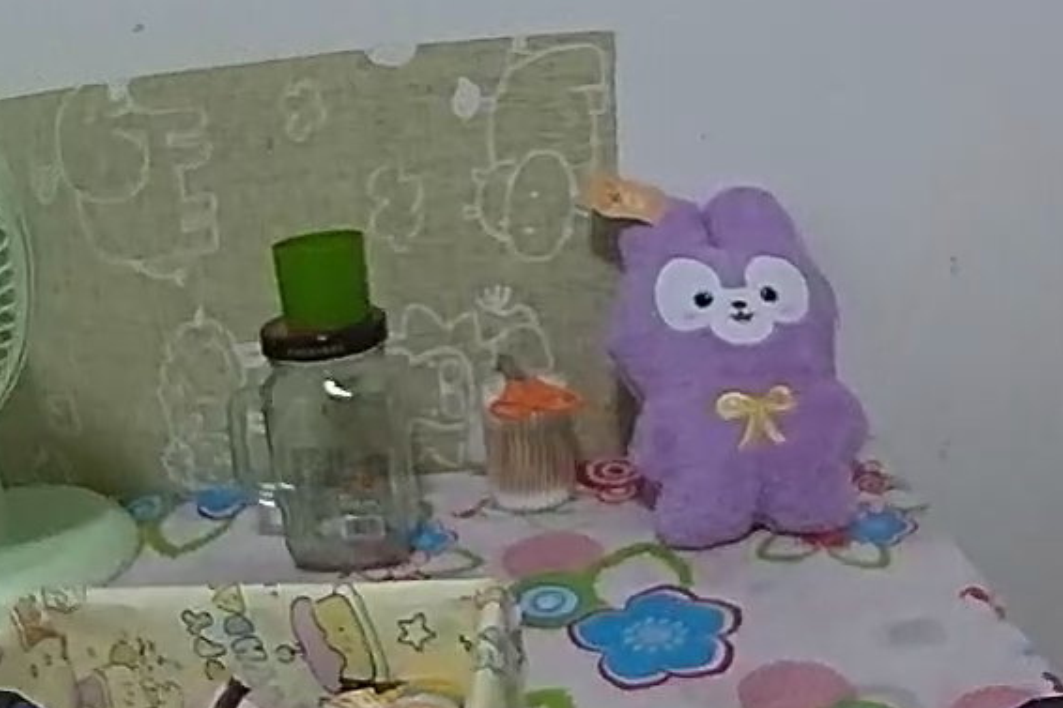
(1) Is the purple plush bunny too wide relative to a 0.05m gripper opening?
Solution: yes
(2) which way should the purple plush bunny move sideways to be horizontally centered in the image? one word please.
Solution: left
